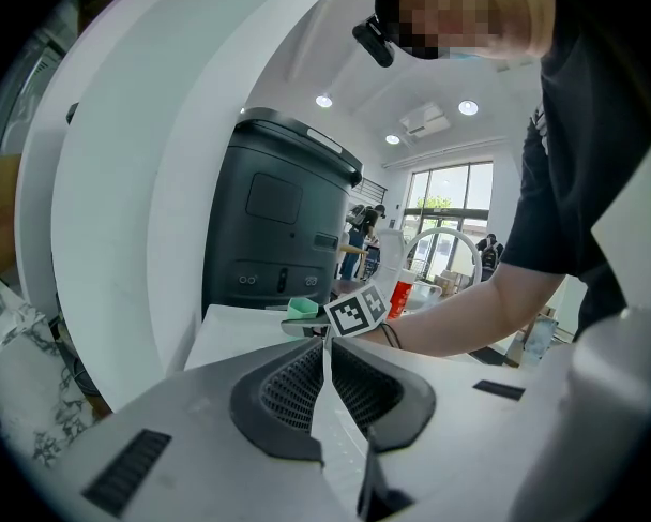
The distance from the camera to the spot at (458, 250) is 4.34 meters.
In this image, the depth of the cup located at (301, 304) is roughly 0.36 meters.
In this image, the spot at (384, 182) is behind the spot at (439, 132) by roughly 2.62 meters.
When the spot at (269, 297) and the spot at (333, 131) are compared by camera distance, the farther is the spot at (333, 131).
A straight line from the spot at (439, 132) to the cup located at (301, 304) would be 6.89 meters long.
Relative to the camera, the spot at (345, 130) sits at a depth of 5.00 meters.
